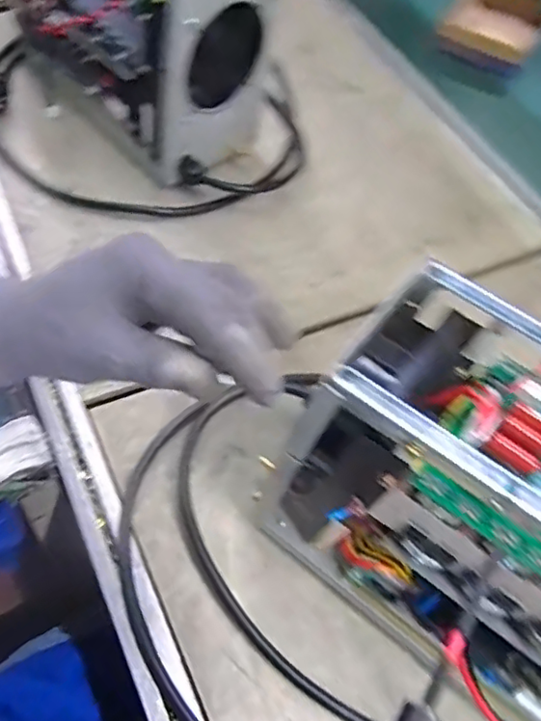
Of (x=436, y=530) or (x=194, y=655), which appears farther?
(x=194, y=655)

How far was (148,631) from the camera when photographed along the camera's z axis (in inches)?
18.33

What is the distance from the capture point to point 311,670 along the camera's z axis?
0.469 meters

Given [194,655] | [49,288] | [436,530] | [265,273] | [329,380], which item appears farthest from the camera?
[265,273]

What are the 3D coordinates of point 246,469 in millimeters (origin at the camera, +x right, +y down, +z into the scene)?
(-26, 103, 550)

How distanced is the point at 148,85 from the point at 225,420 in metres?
0.387

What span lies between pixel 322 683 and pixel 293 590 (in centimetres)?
7.2

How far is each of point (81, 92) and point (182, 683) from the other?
27.77 inches

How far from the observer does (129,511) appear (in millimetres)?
510

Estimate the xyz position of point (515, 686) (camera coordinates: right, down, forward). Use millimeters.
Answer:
(174, 239, 453)

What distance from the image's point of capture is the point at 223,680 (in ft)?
1.498

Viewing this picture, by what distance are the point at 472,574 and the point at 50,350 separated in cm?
31.3

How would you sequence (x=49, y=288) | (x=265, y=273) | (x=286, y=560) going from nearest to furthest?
(x=49, y=288)
(x=286, y=560)
(x=265, y=273)

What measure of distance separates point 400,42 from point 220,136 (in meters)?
0.468

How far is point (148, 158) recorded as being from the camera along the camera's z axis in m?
0.739

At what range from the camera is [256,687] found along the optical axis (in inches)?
17.99

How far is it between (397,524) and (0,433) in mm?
338

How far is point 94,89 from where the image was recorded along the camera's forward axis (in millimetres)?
755

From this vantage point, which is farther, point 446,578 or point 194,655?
point 194,655

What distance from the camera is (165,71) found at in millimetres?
614

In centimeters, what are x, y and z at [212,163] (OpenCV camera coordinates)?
(-7.9, -24.8, 76.1)

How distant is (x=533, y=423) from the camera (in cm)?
37.7

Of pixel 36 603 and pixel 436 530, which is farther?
pixel 36 603
